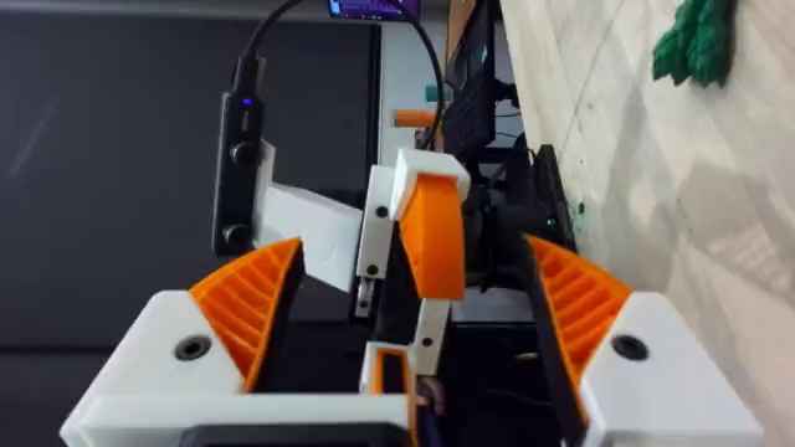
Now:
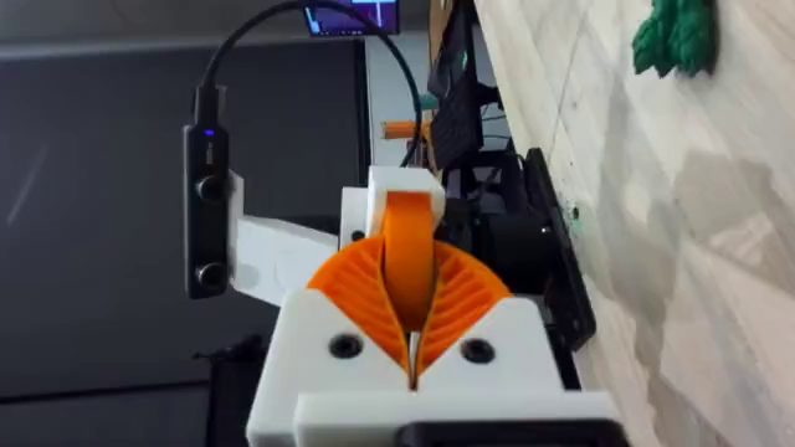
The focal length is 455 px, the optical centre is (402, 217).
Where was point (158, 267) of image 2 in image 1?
[159, 233]
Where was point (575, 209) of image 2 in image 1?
[581, 204]
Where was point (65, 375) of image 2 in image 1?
[59, 331]
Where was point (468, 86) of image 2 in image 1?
[485, 81]
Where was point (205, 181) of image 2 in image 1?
[240, 147]
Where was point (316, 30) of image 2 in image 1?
[336, 11]
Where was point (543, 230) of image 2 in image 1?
[548, 222]
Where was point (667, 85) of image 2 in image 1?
[681, 93]
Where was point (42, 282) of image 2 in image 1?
[44, 237]
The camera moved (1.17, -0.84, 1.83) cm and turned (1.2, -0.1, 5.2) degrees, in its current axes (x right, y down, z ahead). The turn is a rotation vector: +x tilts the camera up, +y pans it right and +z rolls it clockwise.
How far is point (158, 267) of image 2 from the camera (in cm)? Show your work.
Same point in image 1: (159, 233)
Lens distortion: small
With the camera's turn undone = (159, 233) rotated by (-1.2, 0.1, -5.2) degrees = (163, 264)
Shift in x = 163 - 158 = 5 px, too small to triangulate
Estimated depth: about 208.4 cm
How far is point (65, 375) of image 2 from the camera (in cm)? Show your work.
Same point in image 1: (59, 331)
Lens distortion: small
With the camera's turn undone = (59, 331) rotated by (-1.2, 0.1, -5.2) degrees = (70, 372)
Shift in x = 70 - 65 = 5 px, too small to triangulate
Estimated depth: about 195.7 cm
